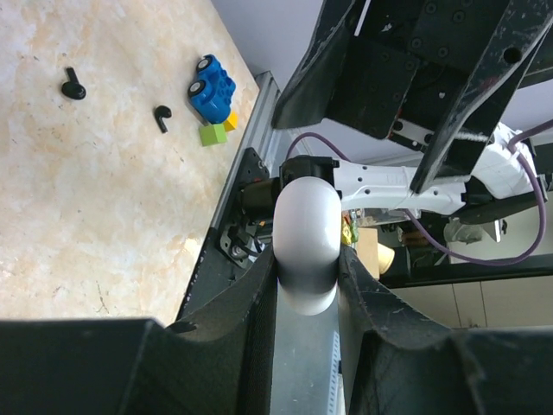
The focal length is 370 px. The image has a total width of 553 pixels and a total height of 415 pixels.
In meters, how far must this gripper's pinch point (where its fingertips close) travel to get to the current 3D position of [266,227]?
0.44

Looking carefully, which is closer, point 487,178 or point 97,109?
point 97,109

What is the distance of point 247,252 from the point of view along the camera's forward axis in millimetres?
538

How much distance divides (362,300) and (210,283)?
0.42 meters

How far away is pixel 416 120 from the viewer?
221 millimetres

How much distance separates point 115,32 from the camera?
41.4 cm

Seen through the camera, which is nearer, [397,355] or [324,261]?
[397,355]

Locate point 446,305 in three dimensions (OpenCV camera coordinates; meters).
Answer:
(1.999, 1.155, 4.226)

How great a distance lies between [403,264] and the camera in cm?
418.1

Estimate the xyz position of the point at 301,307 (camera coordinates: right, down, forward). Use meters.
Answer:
(0.009, 0.037, 0.137)

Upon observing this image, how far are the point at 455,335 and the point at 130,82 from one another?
1.481ft

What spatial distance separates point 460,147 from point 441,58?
5.0cm

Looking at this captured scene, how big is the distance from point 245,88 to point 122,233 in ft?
1.25

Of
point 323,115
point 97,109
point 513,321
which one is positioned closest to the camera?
point 323,115

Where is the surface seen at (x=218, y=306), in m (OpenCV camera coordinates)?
(-0.013, 0.023, 0.089)

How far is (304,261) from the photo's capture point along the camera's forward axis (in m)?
0.12

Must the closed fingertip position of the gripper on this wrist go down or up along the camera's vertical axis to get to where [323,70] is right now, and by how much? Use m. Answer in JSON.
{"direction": "up", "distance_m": 0.086}

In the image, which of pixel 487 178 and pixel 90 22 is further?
pixel 487 178

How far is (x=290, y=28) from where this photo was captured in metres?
0.67

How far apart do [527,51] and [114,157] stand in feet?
1.18

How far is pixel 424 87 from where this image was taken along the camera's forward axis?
21.6 centimetres

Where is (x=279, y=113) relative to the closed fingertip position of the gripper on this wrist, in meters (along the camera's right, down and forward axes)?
(-0.011, -0.059, 0.011)

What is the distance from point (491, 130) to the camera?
0.618ft

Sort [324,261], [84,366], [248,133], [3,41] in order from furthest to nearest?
1. [248,133]
2. [3,41]
3. [324,261]
4. [84,366]

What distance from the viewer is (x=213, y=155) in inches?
21.40

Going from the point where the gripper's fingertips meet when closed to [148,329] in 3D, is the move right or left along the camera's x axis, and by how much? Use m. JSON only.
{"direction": "left", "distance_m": 0.024}

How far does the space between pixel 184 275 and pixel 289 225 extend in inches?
13.88
